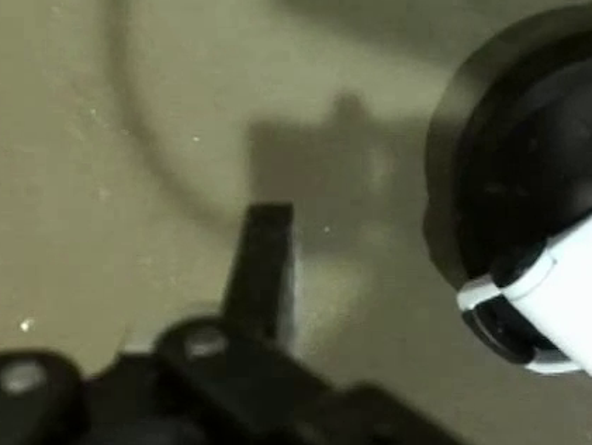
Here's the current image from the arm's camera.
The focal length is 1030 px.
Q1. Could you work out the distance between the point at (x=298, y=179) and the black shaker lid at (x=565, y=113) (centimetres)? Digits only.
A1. 8.6

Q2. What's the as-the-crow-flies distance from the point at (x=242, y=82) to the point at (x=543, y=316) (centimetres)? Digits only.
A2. 10.8

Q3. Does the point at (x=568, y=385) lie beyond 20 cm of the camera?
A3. Yes

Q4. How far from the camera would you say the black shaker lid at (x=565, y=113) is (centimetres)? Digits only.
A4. 25.4

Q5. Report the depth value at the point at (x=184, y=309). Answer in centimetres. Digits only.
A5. 33.5

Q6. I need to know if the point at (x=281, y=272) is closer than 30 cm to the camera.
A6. Yes

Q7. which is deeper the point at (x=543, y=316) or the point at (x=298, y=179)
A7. point at (x=298, y=179)

